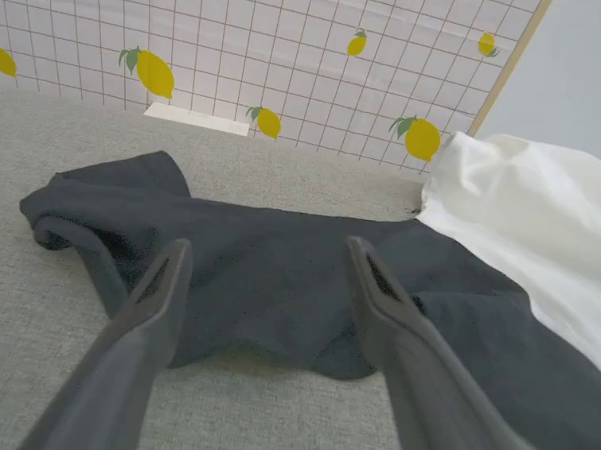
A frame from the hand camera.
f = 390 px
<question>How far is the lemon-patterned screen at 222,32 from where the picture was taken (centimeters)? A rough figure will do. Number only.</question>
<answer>76</answer>
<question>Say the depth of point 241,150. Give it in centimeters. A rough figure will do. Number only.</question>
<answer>33</answer>
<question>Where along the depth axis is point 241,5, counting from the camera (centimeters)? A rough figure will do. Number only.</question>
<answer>73</answer>
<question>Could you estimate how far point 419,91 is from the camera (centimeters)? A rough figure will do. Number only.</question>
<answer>84</answer>
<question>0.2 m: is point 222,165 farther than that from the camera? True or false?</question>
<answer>True</answer>
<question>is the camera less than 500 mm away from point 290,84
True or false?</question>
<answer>False</answer>
